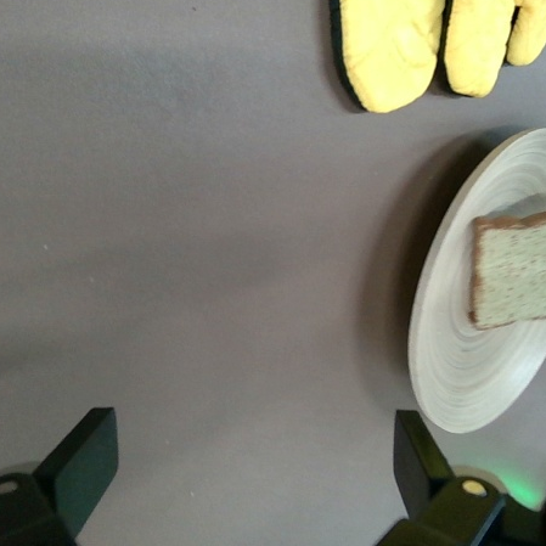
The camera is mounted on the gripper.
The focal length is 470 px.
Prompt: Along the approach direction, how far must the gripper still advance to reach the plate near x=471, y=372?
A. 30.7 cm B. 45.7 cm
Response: A. 30.7 cm

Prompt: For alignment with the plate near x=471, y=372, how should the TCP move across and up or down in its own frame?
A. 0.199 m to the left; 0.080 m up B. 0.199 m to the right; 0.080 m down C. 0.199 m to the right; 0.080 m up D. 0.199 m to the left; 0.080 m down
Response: B. 0.199 m to the right; 0.080 m down

